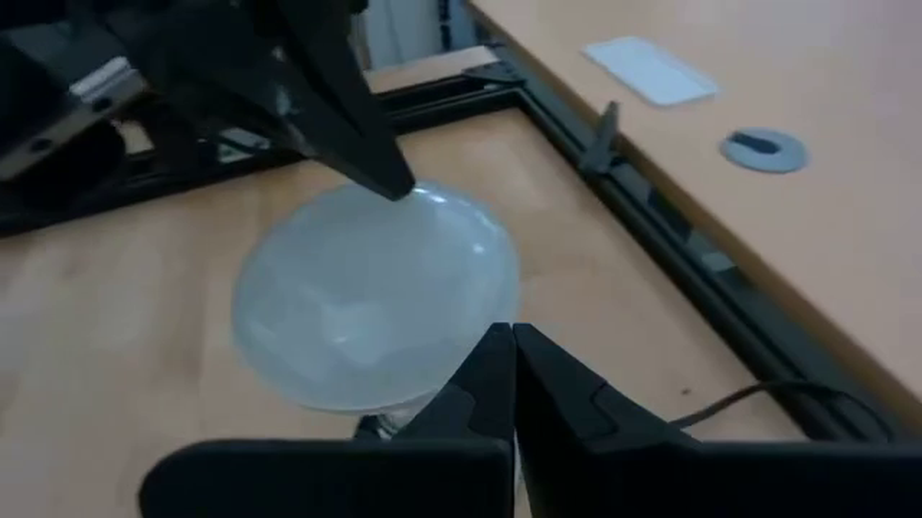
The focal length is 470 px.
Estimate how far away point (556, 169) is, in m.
0.46
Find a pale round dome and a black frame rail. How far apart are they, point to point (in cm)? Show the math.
Pale round dome: at (379, 281), depth ≈ 15.4 cm
Black frame rail: at (782, 354), depth ≈ 28.0 cm
Difference across the image ≈ 22.4 cm
Depth difference = 28.0 − 15.4 = 12.6 cm
Straight-line distance = √(difference across the image² + depth difference²) = √(22.4² + 12.6²) = 25.7 cm
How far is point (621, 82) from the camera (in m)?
0.57
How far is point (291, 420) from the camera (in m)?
0.29
